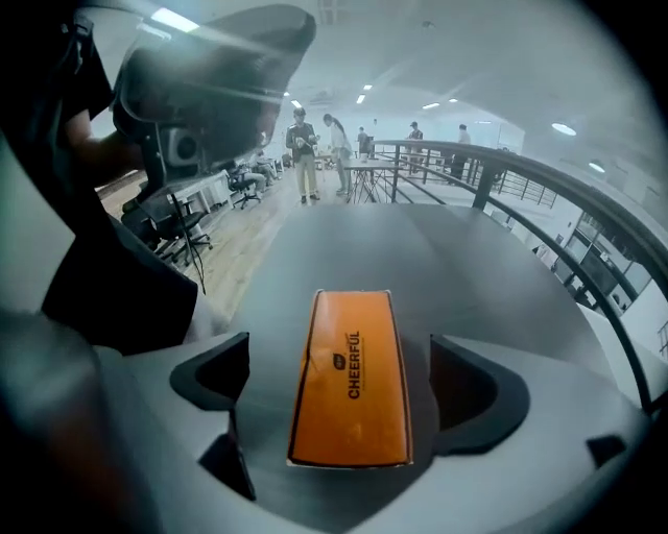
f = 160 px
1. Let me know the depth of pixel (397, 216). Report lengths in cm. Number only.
49.1
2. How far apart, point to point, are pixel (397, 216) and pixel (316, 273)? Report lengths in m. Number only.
0.346
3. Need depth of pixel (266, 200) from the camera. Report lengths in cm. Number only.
314.7
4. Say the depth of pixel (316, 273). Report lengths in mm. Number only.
317
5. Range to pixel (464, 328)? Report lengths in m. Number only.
0.197
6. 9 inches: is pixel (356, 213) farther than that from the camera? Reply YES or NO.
YES
